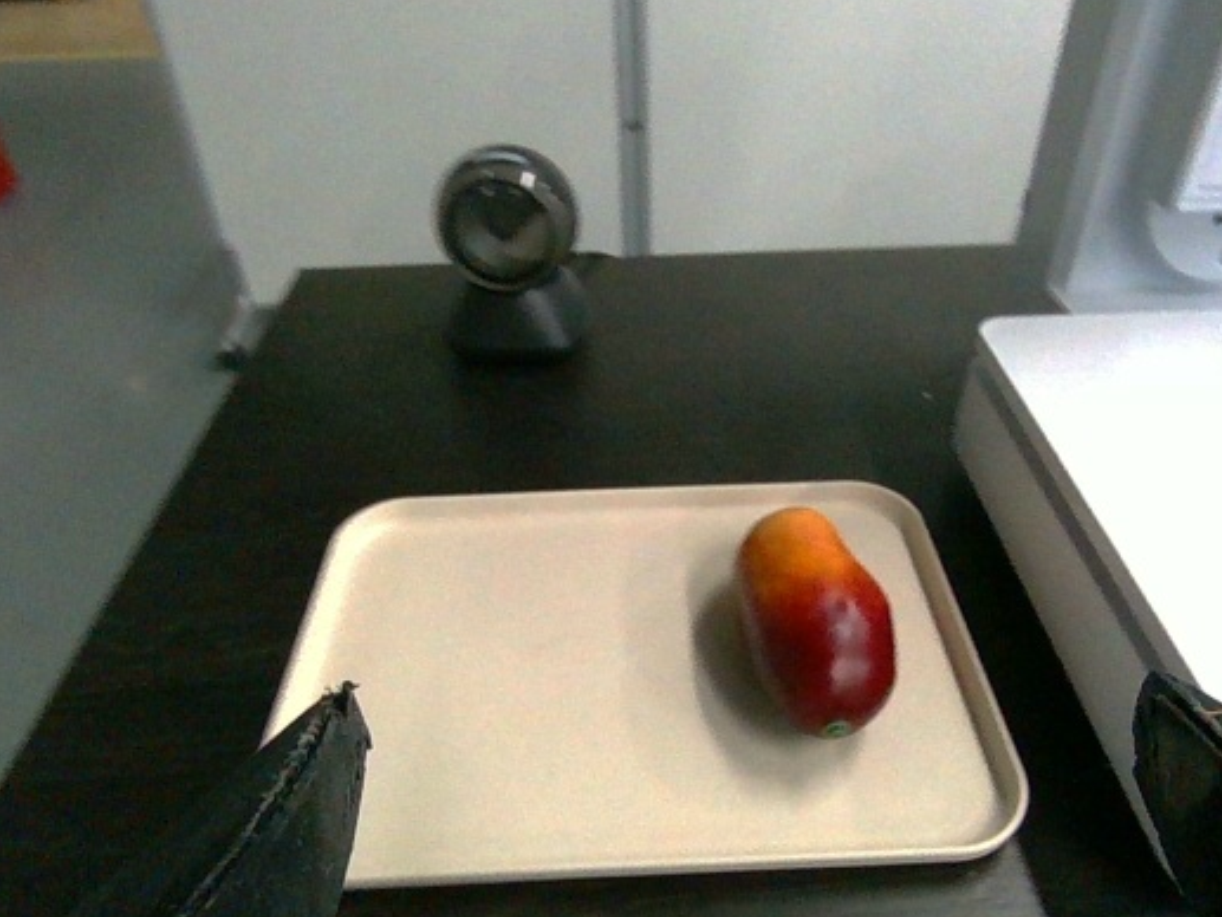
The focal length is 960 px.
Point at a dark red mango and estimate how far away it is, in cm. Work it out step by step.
Pixel: (814, 618)
Endpoints: (753, 644), (886, 596)
Apparent span = sqrt((886 - 753)^2 + (644 - 596)^2) = 141 px
Physical span ≈ 5.8 cm
Distance = focal length * physical span / apparent span = 960 * 5.8 / 141 = 39.5 cm
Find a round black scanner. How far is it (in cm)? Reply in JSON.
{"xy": [511, 249], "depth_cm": 60.4}
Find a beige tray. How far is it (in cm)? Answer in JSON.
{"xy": [547, 696], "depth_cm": 41.6}
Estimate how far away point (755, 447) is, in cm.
55.6
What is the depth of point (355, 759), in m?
0.101
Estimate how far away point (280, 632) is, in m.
0.453
